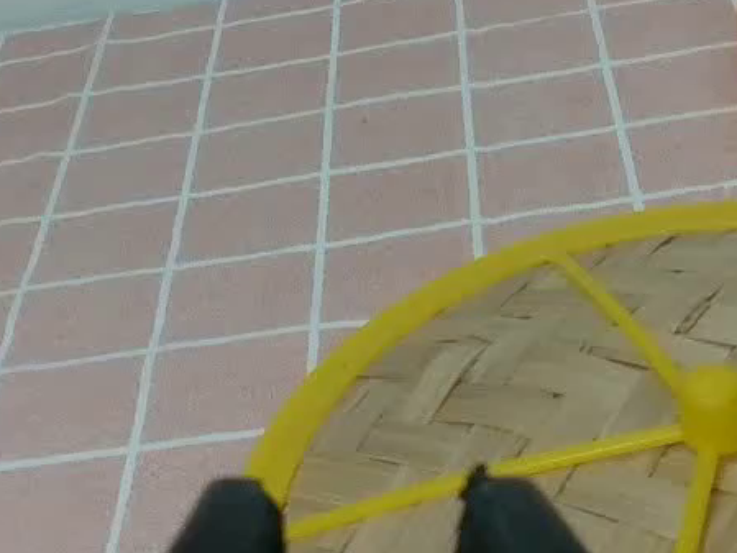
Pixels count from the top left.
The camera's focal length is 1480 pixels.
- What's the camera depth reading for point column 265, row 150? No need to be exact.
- about 48 centimeters
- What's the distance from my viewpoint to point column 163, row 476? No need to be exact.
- about 37 centimeters
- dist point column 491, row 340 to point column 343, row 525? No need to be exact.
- about 6 centimeters
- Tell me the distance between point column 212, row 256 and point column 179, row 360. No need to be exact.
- about 5 centimeters
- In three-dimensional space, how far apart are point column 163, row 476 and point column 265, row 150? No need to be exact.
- about 15 centimeters
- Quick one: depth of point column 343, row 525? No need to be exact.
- about 32 centimeters
